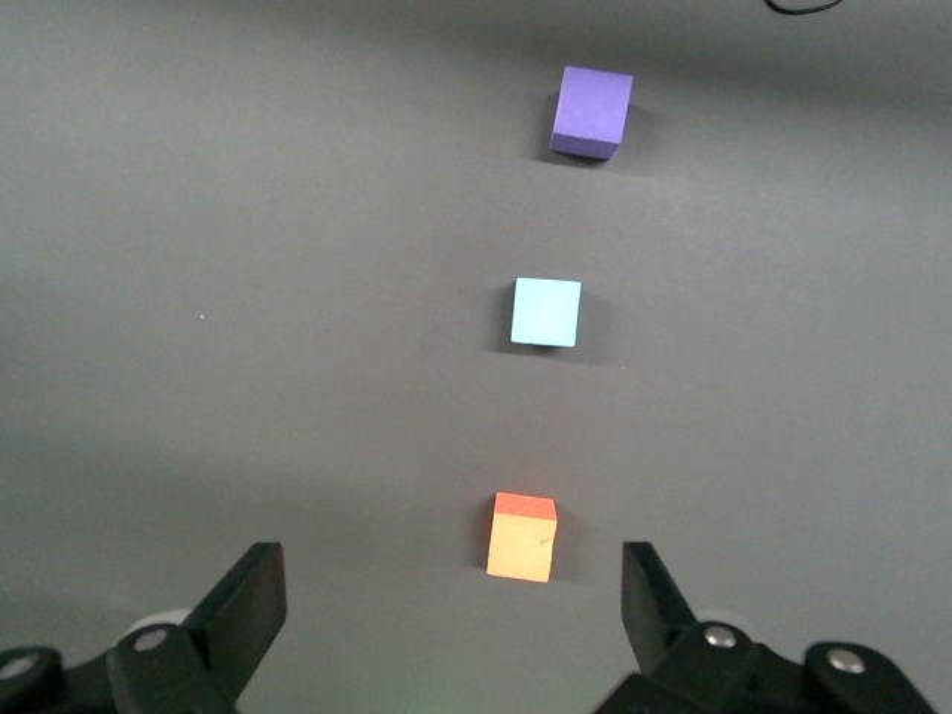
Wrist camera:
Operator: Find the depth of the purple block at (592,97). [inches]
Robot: 20.0
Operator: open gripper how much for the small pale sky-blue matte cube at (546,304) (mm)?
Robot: 59
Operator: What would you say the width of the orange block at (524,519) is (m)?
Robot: 0.059
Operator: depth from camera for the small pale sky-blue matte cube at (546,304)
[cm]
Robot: 52.1
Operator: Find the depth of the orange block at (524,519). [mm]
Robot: 547
